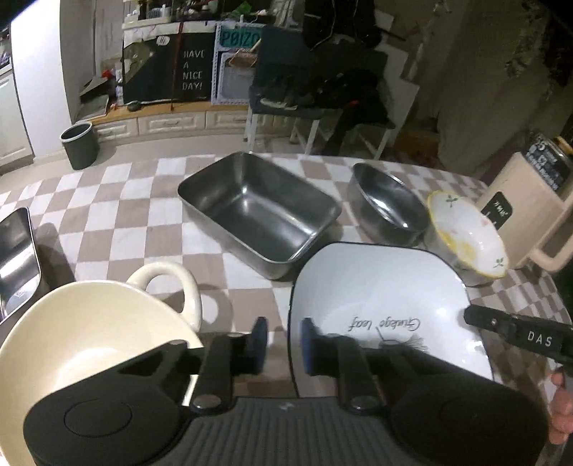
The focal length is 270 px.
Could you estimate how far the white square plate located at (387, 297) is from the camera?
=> It's 24 centimetres away.
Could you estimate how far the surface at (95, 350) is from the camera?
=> It's 16 centimetres away.
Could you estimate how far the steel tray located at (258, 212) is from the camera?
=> It's 28 centimetres away.
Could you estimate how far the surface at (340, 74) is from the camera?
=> It's 139 centimetres away.
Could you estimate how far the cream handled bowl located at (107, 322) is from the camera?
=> It's 16 centimetres away.
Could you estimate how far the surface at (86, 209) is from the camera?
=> It's 24 centimetres away.
